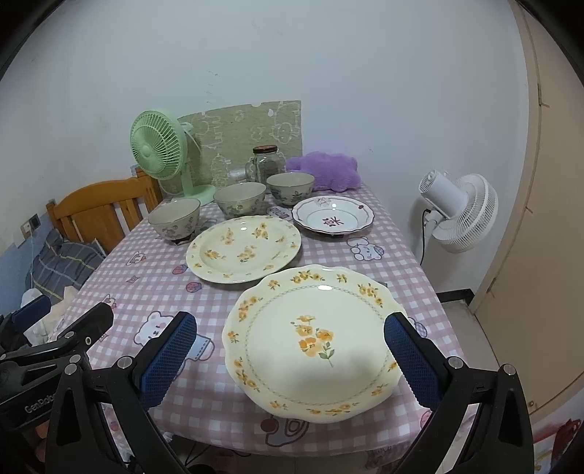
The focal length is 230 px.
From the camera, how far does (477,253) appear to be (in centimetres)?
89.9

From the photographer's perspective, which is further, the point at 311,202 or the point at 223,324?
the point at 311,202

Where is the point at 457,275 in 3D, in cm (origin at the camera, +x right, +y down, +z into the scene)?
(93.6, 14.3, 99.6)

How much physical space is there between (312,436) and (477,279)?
1.392 meters

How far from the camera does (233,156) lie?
2.280 feet

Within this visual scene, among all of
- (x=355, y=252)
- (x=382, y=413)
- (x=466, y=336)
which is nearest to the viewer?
(x=382, y=413)

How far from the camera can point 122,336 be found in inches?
10.13

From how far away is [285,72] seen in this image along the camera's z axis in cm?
53.0

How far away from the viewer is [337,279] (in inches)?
12.17

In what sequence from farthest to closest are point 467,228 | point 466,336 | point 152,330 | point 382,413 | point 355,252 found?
point 466,336 > point 467,228 > point 355,252 > point 152,330 > point 382,413

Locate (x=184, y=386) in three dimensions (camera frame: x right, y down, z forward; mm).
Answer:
(-123, 159, 207)

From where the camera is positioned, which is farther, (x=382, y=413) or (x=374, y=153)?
(x=374, y=153)

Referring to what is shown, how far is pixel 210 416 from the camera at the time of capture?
0.178 metres

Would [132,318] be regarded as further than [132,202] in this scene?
No

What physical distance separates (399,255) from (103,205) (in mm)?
1144

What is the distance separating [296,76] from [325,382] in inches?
29.52

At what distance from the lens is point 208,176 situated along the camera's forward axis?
733mm

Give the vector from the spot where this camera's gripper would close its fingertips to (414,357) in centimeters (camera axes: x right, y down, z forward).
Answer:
(5.0, 0.8, -5.5)

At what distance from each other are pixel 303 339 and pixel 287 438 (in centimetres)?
12.1

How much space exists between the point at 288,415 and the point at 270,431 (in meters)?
0.041

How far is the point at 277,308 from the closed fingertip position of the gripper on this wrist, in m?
0.167

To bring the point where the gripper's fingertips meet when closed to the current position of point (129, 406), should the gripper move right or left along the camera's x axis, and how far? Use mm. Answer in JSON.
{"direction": "left", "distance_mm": 49}

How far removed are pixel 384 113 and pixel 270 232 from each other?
0.559 metres

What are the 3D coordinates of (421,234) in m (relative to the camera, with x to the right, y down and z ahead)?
(0.555, -0.066, 0.839)

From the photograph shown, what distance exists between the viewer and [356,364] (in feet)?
0.720

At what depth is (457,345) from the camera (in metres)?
0.217

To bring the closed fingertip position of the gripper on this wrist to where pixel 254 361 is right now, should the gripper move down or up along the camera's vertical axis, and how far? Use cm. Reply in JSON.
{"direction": "down", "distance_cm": 8.7}
